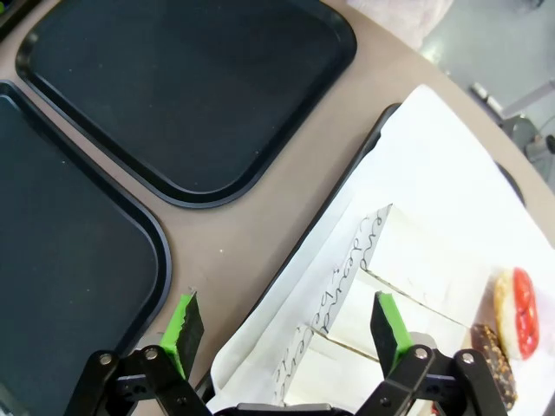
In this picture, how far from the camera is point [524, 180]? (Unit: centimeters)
About 25.8cm.
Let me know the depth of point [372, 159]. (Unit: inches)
About 9.6in.
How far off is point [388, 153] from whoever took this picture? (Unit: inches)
About 9.6in.
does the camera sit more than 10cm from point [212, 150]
Yes.
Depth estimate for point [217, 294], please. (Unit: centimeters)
About 23.5cm.
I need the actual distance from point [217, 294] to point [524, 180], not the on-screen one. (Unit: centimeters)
About 32.4cm.
